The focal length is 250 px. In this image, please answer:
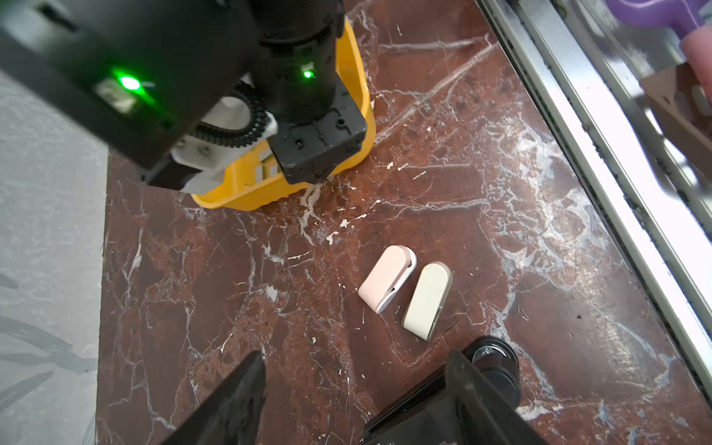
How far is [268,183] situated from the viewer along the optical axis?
0.265m

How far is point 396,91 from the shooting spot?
0.300 meters

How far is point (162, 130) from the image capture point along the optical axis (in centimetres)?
7.5

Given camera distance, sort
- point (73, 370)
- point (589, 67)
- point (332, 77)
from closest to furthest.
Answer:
point (332, 77) → point (589, 67) → point (73, 370)

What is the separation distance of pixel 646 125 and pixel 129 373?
0.682 metres

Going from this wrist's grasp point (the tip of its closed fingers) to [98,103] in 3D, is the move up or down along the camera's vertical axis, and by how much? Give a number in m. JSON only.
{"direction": "up", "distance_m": 0.079}

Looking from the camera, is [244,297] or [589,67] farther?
[244,297]

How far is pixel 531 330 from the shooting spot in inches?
8.25

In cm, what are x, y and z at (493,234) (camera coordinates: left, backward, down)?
(-13.0, -23.3, 1.1)

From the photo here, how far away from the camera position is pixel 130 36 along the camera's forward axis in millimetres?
63

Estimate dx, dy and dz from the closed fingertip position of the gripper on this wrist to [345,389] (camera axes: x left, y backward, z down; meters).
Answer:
(0.010, -0.164, 0.112)

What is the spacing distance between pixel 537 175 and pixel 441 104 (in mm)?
119

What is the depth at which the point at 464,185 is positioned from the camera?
0.251 meters

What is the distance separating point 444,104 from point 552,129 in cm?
10.5

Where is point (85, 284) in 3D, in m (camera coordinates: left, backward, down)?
(0.497, -0.459, 0.110)

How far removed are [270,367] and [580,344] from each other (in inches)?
11.94

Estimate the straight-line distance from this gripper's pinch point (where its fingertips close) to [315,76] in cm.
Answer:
13.7

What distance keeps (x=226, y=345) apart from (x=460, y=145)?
1.190 ft

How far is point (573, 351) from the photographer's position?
0.648 ft

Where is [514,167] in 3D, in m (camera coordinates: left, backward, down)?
(-0.151, -0.237, -0.047)

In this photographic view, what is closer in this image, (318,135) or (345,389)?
(318,135)

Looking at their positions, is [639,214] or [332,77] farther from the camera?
[639,214]

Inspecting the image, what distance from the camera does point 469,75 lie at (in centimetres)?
27.0

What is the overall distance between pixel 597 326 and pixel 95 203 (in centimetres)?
79.2

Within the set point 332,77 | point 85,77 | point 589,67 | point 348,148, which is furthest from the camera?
point 589,67

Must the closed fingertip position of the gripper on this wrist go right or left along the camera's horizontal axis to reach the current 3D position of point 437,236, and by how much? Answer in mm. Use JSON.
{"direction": "right", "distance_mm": 84}

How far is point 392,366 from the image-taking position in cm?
24.6
